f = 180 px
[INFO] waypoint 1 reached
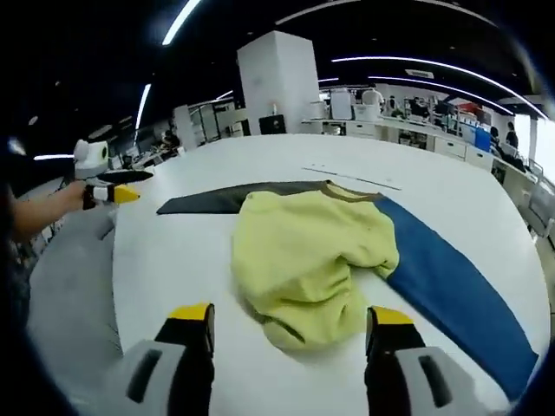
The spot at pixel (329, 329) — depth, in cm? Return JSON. {"estimate_cm": 13.3}
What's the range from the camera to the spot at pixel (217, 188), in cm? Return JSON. {"estimate_cm": 50.0}
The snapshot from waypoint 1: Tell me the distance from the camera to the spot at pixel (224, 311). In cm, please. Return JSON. {"estimate_cm": 17.6}
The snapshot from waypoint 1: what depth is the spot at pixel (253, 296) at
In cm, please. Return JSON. {"estimate_cm": 15.5}
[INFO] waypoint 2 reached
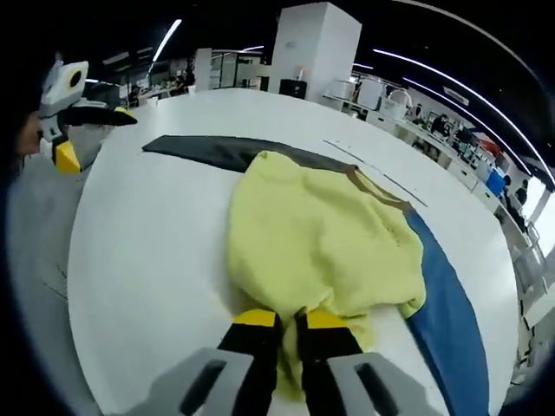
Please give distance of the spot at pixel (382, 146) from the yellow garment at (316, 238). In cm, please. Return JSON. {"estimate_cm": 52.0}
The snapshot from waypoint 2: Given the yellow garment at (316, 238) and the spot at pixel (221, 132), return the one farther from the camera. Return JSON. {"estimate": "spot at pixel (221, 132)"}
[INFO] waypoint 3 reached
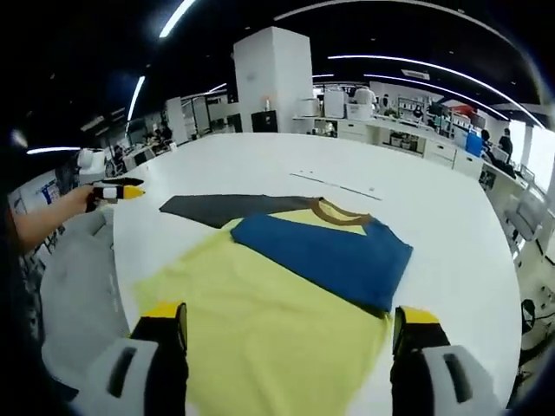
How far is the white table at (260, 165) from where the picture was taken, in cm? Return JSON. {"estimate_cm": 67.2}
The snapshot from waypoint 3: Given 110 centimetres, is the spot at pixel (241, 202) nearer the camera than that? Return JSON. {"estimate": true}
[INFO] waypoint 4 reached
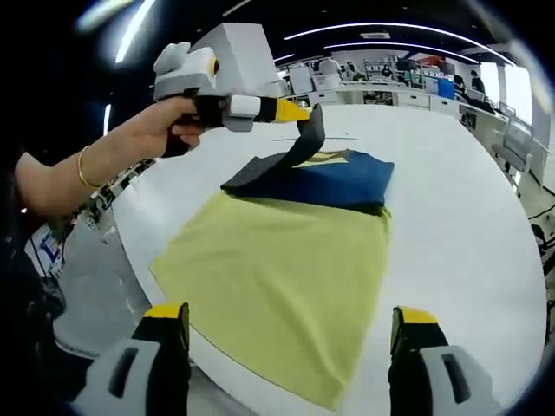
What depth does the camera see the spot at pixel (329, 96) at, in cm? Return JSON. {"estimate_cm": 187.1}
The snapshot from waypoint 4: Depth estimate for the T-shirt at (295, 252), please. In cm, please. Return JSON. {"estimate_cm": 22.3}
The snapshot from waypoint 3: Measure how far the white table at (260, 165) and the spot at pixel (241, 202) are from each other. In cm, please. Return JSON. {"estimate_cm": 27.9}
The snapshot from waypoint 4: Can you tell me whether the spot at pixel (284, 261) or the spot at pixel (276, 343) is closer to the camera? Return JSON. {"estimate": "spot at pixel (276, 343)"}
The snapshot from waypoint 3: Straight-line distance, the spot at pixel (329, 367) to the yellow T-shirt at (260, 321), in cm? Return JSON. {"estimate_cm": 10.3}
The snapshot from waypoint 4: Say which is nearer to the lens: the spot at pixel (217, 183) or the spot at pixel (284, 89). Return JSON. {"estimate": "spot at pixel (217, 183)"}
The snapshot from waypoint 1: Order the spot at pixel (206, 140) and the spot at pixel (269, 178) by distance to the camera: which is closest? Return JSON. {"estimate": "spot at pixel (269, 178)"}
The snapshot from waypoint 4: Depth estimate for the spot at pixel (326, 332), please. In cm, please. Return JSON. {"estimate_cm": 14.3}
